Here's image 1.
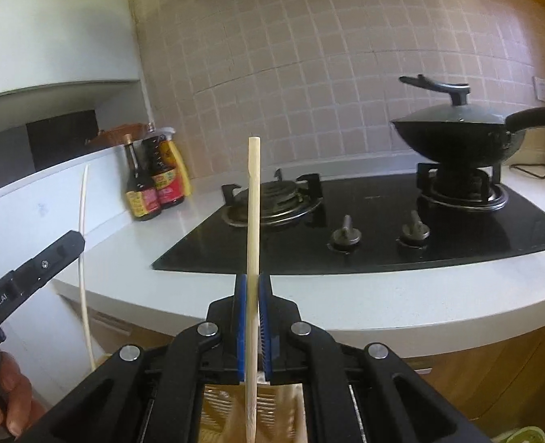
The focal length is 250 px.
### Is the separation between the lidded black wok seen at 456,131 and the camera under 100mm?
Nope.

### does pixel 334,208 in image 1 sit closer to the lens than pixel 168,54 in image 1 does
Yep.

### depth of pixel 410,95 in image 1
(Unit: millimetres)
Somewhere near 580mm.

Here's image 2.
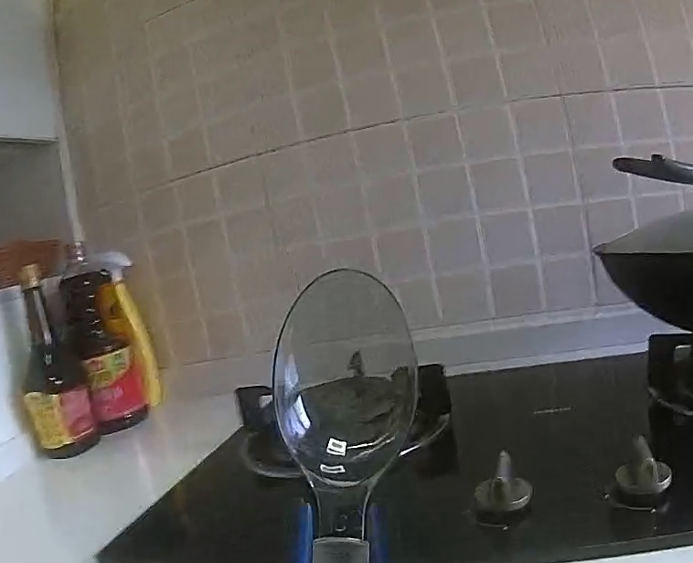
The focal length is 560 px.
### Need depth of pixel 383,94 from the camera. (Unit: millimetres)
About 790mm from the camera.

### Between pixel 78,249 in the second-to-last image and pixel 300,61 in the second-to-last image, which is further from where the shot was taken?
pixel 300,61 in the second-to-last image

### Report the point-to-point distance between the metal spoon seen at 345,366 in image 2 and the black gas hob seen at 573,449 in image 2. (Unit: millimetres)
Close to 348mm.

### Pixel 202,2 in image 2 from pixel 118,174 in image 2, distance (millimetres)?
Around 327mm.

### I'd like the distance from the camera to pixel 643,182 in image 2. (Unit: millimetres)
Estimated at 711mm.

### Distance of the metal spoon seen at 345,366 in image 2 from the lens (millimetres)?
147mm.

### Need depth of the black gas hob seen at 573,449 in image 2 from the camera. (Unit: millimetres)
Roughly 419mm from the viewpoint.

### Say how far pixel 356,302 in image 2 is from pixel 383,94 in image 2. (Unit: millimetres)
About 695mm, straight-line.

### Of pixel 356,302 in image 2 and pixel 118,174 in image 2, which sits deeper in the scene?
Pixel 118,174 in image 2, by depth.

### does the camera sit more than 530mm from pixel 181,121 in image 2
Yep.

